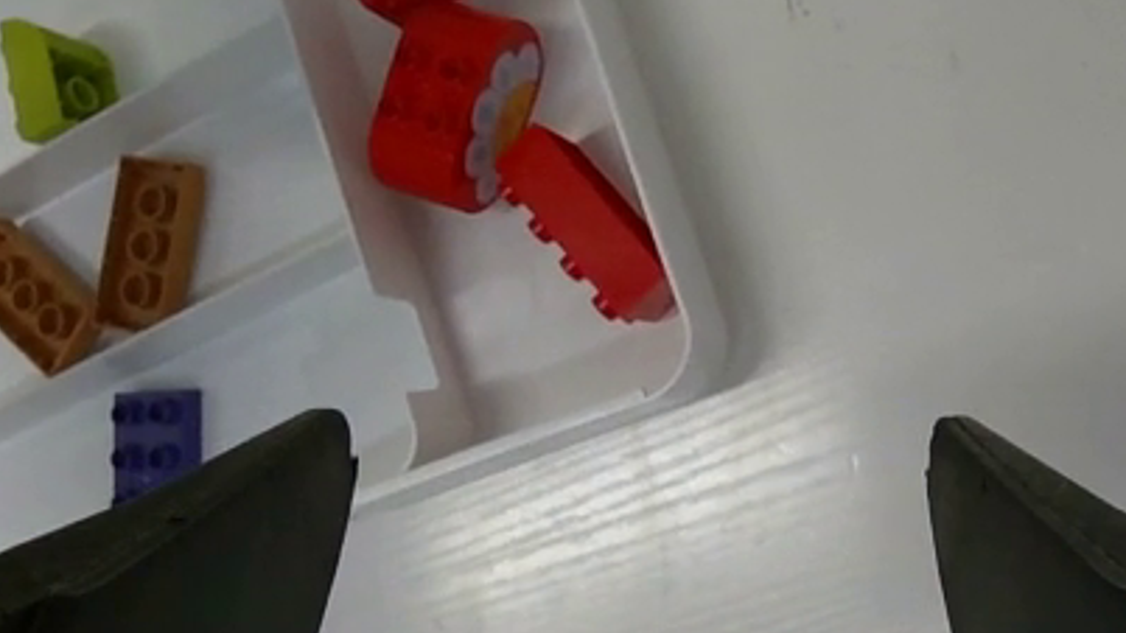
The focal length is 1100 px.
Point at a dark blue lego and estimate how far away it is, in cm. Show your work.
Pixel: (158, 446)
Endpoints: (116, 446), (200, 446)
Size in the image = 200 − 116 = 84 px
Actual size ≈ 3.1 cm
Depth = focal length × actual size / size in the image = 1100 × 3.1 / 84 = 40.6 cm
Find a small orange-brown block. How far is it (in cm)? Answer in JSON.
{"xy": [46, 309], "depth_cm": 40.1}
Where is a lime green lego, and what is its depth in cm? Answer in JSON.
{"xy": [65, 82], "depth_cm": 40.5}
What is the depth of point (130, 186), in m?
0.399
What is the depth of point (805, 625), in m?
0.327
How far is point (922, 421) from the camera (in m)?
0.321
